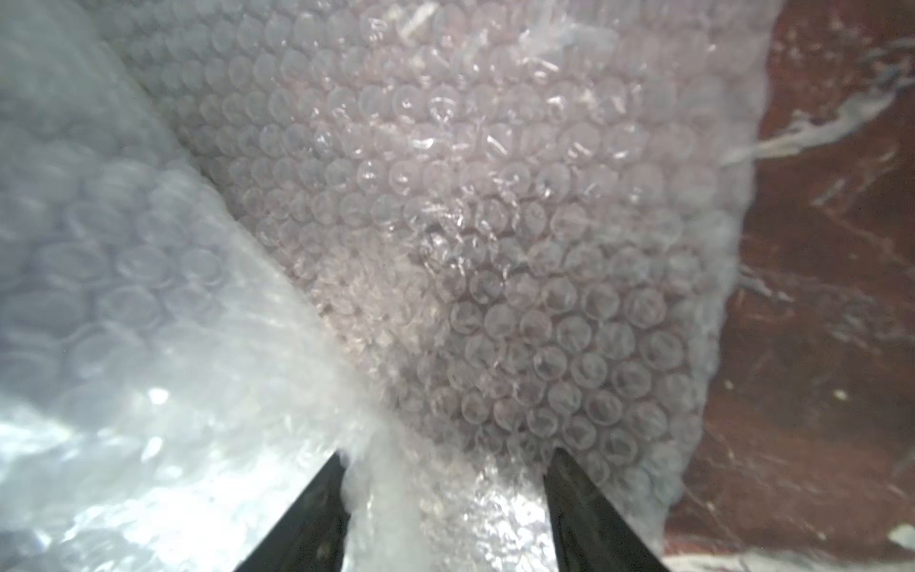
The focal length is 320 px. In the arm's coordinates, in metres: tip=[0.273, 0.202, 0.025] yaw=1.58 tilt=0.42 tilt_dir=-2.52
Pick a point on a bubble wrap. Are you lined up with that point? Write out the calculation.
Bubble wrap: at (468, 165)
Where the gripper would land: (460, 441)
Gap right in the image: about 0.003 m
Gap up in the image: about 0.081 m
Image right, in the arm's axes = (cos(yaw), sin(yaw)) = (cos(1.58), sin(1.58)) = (-0.009, 1.000)
Image up, in the arm's axes = (-sin(yaw), cos(yaw)) = (-1.000, -0.009)
Move = gap right * image right + gap up * image up = 0.003 * (-0.009, 1.000) + 0.081 * (-1.000, -0.009) = (-0.081, 0.002) m
Target = tip + move = (0.273, 0.202) + (-0.081, 0.002) = (0.192, 0.204) m
Length of the move = sqrt((-0.081)^2 + 0.002^2) = 0.081 m
Lined up (within 0.02 m)? 0.081 >= 0.02, so no
